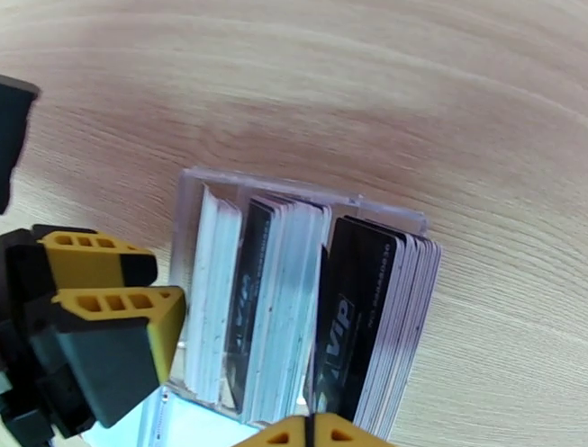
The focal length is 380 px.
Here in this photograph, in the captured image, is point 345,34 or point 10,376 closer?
point 10,376

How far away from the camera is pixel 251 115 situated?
0.636 ft

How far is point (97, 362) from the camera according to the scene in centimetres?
11.6

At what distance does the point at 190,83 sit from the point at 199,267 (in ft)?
0.37

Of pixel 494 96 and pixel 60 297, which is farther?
pixel 494 96

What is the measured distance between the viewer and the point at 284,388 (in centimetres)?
13.0

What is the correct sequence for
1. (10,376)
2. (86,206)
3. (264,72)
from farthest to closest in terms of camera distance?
(86,206) > (264,72) > (10,376)

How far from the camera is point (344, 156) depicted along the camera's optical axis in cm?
18.7

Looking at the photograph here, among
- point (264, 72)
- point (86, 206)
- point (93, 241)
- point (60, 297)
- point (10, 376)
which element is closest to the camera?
point (10, 376)

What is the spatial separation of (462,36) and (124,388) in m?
0.23

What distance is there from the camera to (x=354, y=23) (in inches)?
7.11

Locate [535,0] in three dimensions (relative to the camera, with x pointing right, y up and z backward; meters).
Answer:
(0.144, 0.139, -0.159)

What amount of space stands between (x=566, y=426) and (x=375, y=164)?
218mm

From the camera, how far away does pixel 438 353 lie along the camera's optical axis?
0.18 metres

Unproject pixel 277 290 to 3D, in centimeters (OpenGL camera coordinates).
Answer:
(-0.5, -2.3, -12.7)

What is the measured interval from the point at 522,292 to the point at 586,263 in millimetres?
48

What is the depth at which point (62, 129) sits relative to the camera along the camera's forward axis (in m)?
0.22

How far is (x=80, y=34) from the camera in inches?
8.33

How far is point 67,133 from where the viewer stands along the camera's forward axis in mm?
217

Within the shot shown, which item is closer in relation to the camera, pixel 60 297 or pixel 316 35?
pixel 60 297

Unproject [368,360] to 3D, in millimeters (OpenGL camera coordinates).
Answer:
(24, -43, -113)

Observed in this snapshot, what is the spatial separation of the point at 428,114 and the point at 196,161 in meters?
0.12
